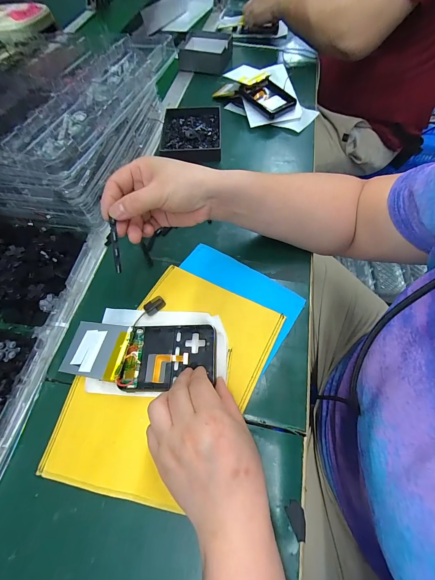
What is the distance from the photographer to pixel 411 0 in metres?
0.51

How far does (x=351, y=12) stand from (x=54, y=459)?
0.92m

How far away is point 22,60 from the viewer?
0.49 m

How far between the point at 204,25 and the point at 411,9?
653mm

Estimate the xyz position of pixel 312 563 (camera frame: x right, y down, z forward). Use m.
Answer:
(0.115, 0.332, 0.311)

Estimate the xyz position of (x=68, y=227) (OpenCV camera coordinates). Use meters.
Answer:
(-0.237, -0.099, 0.408)

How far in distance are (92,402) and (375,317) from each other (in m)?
0.47

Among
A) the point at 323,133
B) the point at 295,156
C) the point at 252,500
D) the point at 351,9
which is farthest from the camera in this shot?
the point at 323,133

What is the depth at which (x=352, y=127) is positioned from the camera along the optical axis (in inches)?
27.92

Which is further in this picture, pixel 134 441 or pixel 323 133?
pixel 323 133

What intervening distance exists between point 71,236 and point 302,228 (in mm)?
329

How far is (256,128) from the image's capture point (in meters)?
0.51

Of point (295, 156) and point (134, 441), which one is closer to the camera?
point (134, 441)

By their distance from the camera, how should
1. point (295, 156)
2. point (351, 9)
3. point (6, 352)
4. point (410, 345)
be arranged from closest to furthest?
point (410, 345), point (6, 352), point (295, 156), point (351, 9)

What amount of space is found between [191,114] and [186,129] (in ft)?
0.17

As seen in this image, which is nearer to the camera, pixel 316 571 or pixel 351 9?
pixel 316 571

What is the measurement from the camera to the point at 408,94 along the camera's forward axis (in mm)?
652

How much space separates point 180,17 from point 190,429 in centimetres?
122.5

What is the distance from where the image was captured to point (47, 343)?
316mm

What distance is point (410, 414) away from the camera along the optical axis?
8.16 inches

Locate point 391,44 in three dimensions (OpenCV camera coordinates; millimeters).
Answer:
(382, -539, 563)

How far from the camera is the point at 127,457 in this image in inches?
9.99

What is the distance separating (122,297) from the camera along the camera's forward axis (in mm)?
369
